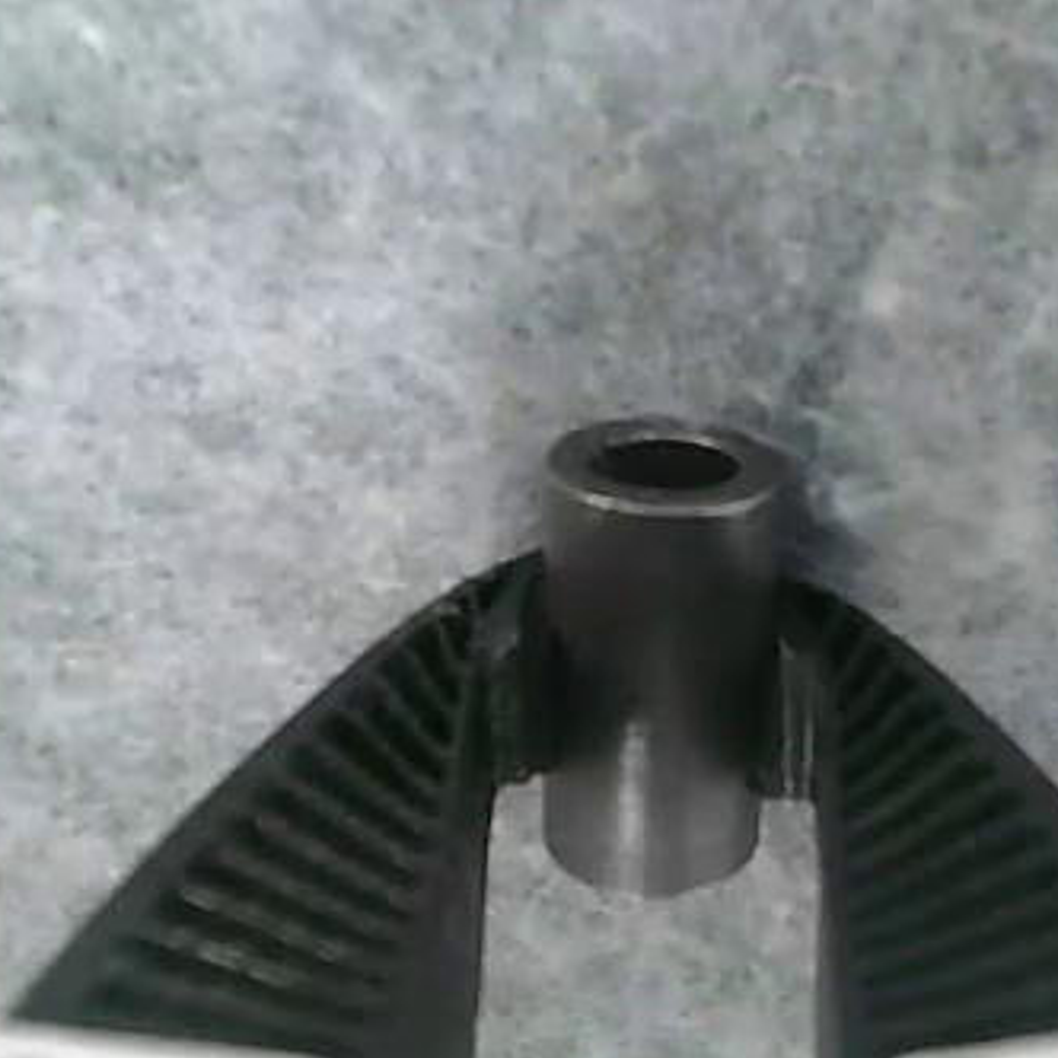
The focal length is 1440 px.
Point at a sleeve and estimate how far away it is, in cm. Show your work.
Location: (651, 715)
Edges: (672, 419), (672, 897)
Span in pixels = 897 - 419 = 478 px
Real span ≈ 3.8 cm
Depth = focal length * real span / span in pixels = 1440 * 3.8 / 478 = 11.4 cm
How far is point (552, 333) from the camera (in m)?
0.119
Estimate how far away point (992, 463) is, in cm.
12.1
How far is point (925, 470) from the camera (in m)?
0.122
